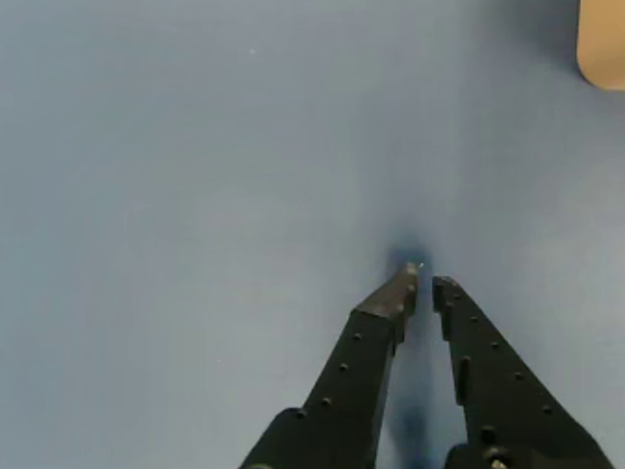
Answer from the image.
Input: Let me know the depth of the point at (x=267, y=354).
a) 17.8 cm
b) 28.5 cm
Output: a) 17.8 cm
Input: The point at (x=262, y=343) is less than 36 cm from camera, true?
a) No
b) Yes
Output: b) Yes
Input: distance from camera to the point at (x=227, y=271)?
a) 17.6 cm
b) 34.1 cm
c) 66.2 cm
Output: a) 17.6 cm
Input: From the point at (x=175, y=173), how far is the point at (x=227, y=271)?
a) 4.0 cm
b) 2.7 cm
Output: a) 4.0 cm
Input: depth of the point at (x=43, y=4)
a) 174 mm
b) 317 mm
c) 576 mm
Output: a) 174 mm
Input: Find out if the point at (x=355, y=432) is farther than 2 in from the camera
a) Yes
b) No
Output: a) Yes
